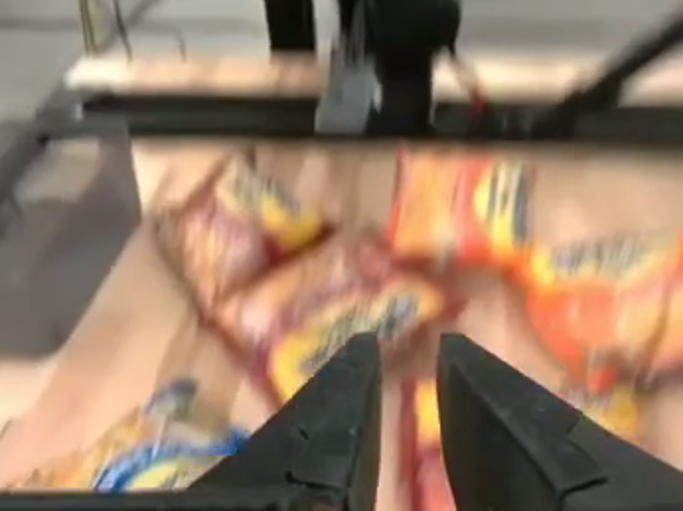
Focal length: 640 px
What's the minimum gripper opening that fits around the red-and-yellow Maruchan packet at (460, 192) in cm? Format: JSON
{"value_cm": 10.9}

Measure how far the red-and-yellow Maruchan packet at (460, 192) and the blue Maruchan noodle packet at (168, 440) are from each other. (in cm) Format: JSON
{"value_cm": 29.3}

